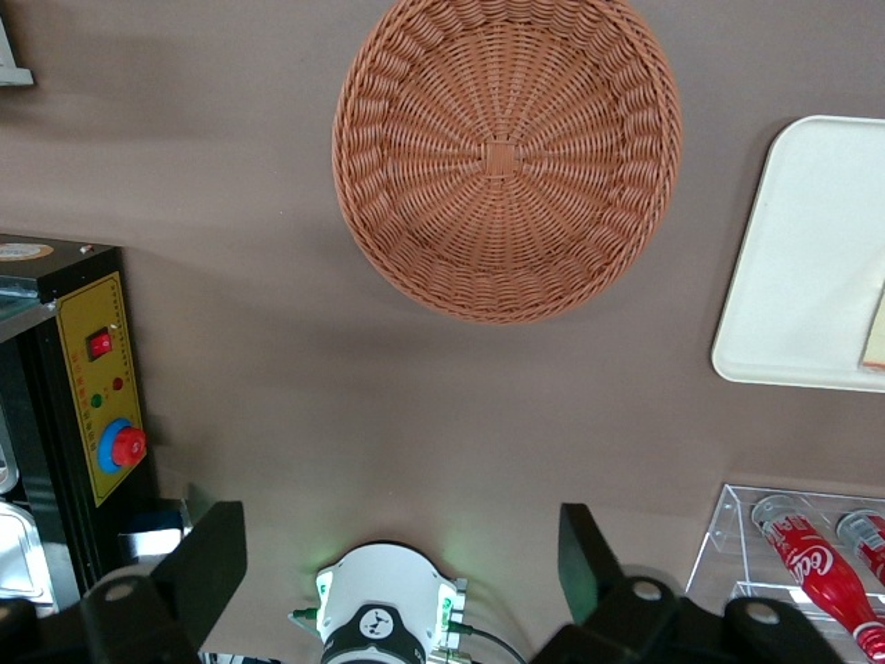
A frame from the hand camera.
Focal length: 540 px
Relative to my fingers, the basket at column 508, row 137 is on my right.
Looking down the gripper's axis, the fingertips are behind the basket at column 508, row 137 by 35 centimeters.
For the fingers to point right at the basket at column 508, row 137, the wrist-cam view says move up.
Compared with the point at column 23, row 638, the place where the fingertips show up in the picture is higher.
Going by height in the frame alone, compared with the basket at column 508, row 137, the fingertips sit lower.
